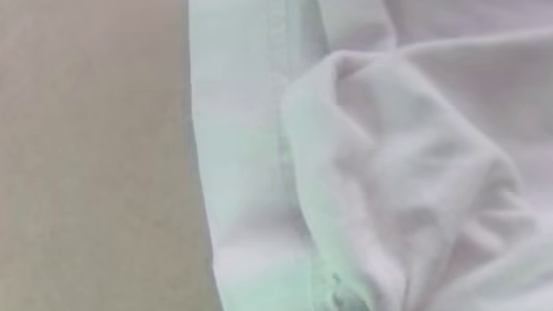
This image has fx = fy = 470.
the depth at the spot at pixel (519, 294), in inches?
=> 4.3
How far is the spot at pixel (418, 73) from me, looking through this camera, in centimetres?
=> 11.9
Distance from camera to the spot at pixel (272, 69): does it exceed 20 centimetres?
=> nope
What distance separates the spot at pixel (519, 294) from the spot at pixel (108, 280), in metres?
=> 0.115
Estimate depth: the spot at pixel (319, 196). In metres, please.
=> 0.111
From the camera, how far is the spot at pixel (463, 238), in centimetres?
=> 11.2
